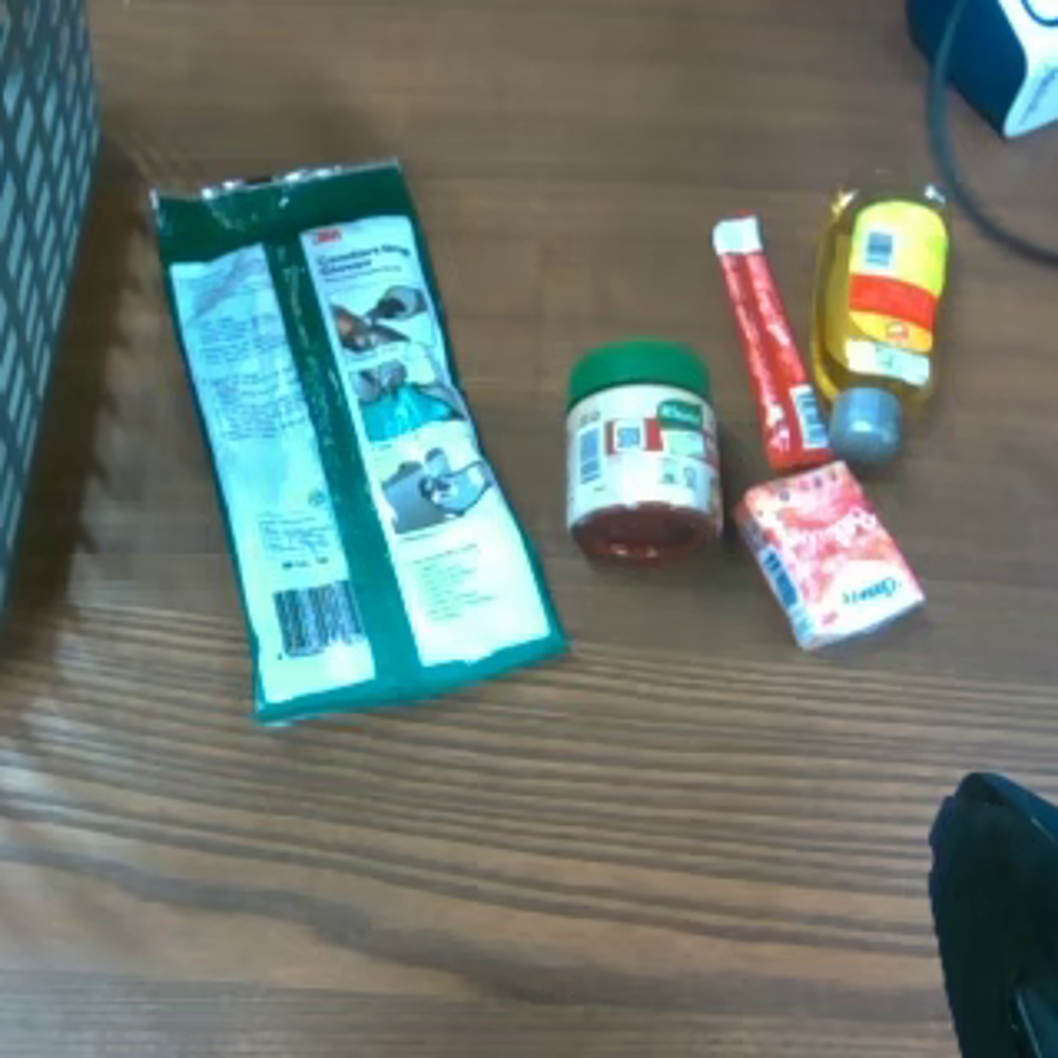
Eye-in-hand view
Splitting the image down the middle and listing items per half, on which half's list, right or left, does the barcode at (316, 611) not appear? right
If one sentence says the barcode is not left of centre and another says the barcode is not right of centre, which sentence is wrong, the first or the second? the first
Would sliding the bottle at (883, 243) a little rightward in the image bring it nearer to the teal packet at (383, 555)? no
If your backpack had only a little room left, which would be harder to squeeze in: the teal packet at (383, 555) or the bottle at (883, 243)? the teal packet
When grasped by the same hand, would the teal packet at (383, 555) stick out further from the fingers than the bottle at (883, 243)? yes
